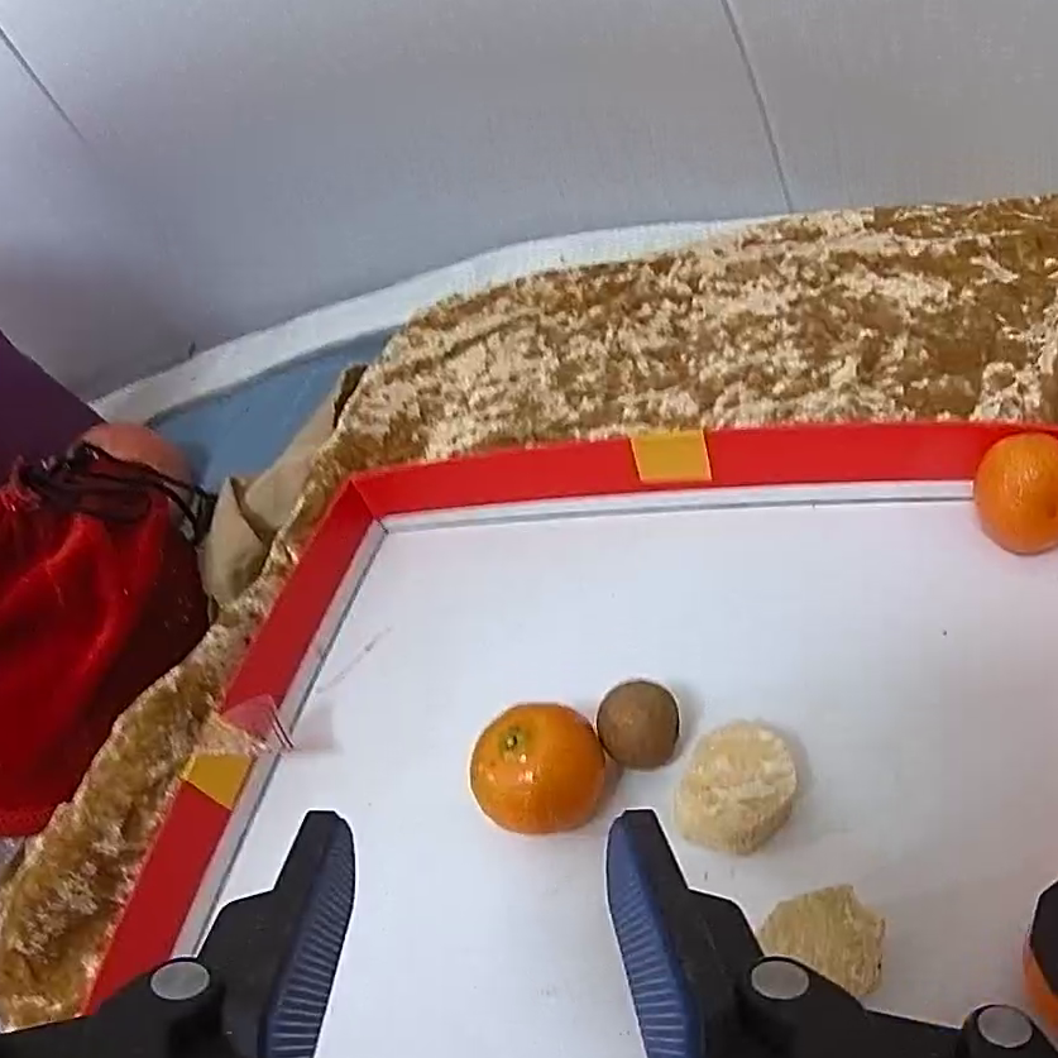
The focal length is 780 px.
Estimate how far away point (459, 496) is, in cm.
28.6
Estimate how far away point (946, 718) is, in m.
0.173
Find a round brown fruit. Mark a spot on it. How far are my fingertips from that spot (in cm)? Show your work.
Where the fingertips would meet: pixel (476, 832), depth ≈ 13.1 cm
Round brown fruit: pixel (640, 717), depth ≈ 18.7 cm
Forward = object depth - fingertip depth = 18.7 - 13.1 = 5.6 cm
Right of the fingertips ≈ 4.0 cm
Down from the fingertips ≈ -1.3 cm
Straight-line distance = √(forward² + right² + down²) = √(5.6² + 4.0² + (-1.3)²) = 7.0 cm
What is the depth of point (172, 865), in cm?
21.4
